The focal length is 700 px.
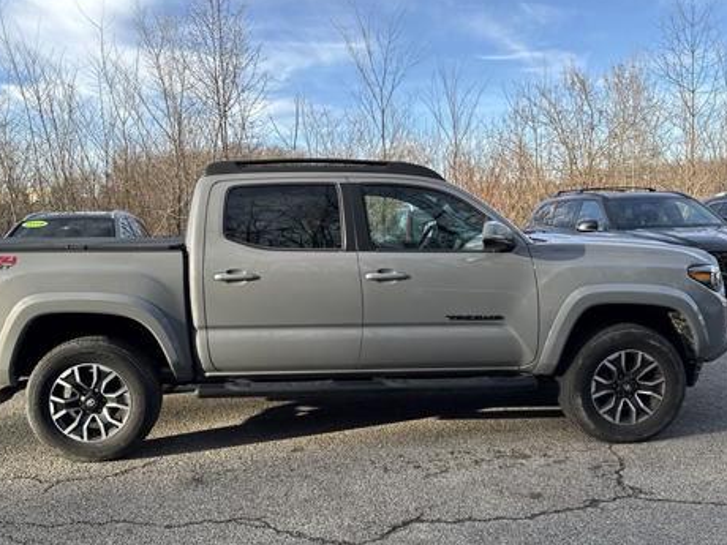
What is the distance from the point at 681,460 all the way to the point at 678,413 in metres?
0.71

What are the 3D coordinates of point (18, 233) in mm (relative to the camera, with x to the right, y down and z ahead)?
(-4934, -565, 9805)

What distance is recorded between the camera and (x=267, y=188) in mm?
4966

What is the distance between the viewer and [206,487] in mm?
4267

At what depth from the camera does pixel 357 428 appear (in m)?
5.41

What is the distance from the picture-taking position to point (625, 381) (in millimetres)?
5085

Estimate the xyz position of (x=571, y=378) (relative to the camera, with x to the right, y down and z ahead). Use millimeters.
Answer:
(1474, 755, 5036)

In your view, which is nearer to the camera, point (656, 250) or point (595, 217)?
point (656, 250)

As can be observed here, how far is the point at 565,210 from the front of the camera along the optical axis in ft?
36.4

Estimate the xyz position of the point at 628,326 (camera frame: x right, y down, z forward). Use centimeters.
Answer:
(190, 39, 513)

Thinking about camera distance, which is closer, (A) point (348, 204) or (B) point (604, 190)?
(A) point (348, 204)

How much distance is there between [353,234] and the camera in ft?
16.2

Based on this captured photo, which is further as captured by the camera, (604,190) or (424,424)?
(604,190)

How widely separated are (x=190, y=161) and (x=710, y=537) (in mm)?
15613

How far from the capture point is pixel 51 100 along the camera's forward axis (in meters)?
17.7

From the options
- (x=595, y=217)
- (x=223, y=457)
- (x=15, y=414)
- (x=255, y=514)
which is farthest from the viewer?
(x=595, y=217)

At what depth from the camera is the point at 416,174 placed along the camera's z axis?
5.14 meters

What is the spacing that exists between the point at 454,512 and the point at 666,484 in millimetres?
1406

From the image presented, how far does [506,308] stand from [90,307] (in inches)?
112

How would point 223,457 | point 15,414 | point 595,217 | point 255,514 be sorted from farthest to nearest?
point 595,217 > point 15,414 > point 223,457 > point 255,514

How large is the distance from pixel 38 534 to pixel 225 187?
8.23 ft

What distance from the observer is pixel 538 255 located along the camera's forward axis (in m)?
5.05

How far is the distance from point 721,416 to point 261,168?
4154mm
